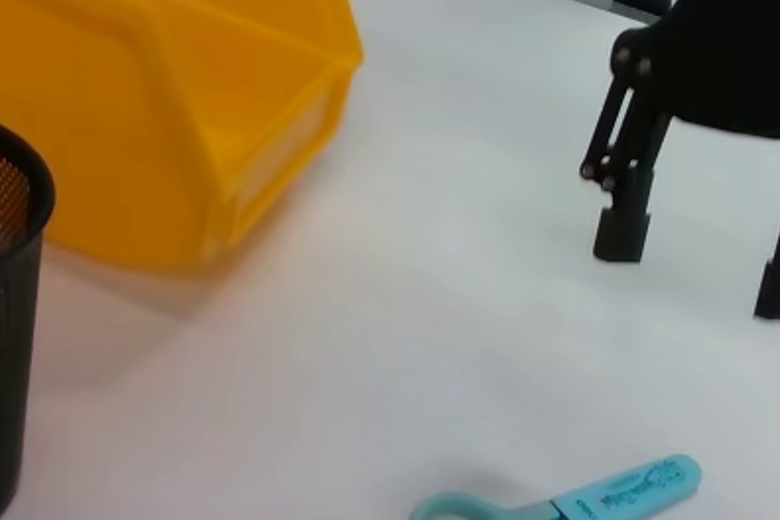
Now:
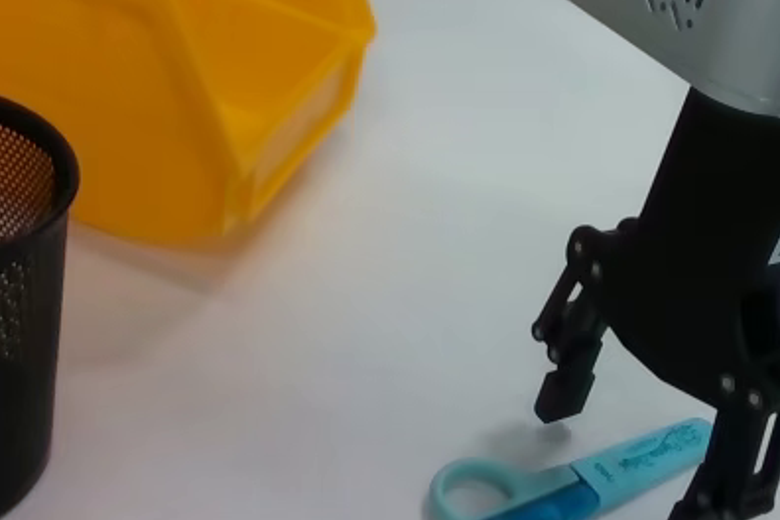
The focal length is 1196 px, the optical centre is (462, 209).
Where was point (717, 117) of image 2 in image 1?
moved
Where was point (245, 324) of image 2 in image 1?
[223, 351]
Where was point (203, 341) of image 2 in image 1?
[181, 368]
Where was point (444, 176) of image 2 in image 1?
[429, 204]
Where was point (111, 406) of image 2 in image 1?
[83, 433]
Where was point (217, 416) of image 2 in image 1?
[192, 445]
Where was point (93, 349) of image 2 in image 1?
[67, 374]
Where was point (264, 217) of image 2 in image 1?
[247, 243]
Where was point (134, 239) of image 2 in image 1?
[113, 263]
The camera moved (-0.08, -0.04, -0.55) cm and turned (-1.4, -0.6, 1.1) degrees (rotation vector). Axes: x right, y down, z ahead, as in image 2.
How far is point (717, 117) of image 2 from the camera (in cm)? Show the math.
Match in image 1: it moved, so can't triangulate
Estimated depth: about 31.9 cm
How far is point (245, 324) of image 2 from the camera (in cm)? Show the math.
Match in image 1: (223, 351)
Lens distortion: small
Corrected for the turn = (223, 351) rotated by (1.4, 0.6, -1.1) degrees = (239, 326)
Disparity in x = 239 - 245 = -6 px, too small to triangulate
Estimated depth: about 44.5 cm
